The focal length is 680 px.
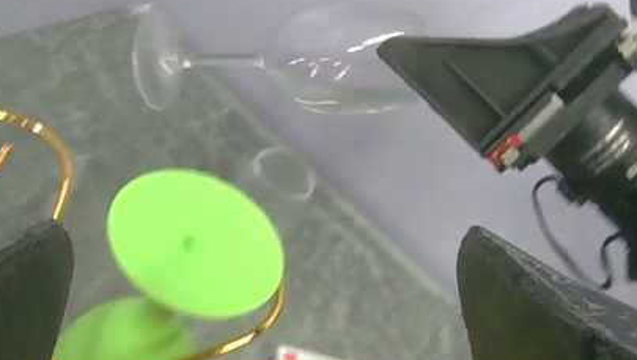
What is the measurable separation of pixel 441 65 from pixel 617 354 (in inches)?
12.08

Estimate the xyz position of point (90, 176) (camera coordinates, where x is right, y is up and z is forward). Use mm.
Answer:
(-245, 4, 719)

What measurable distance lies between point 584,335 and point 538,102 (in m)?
0.29

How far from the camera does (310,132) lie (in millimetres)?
945

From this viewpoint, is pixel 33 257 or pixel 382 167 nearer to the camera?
pixel 33 257

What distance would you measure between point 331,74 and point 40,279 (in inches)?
12.31

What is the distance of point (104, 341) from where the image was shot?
1.007 ft

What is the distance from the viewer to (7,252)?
118 mm

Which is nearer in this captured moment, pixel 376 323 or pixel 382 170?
pixel 376 323

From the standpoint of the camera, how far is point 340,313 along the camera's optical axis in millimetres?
771

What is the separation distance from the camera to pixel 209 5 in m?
0.95

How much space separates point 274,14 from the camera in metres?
0.90

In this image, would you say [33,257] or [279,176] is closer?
[33,257]

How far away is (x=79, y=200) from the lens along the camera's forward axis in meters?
0.69

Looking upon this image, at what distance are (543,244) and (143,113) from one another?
51.2cm

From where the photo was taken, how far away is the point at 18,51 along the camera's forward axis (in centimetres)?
78.9

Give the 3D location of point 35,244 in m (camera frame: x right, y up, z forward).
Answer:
(-0.054, -0.012, 0.126)

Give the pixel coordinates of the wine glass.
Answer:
(332, 66)
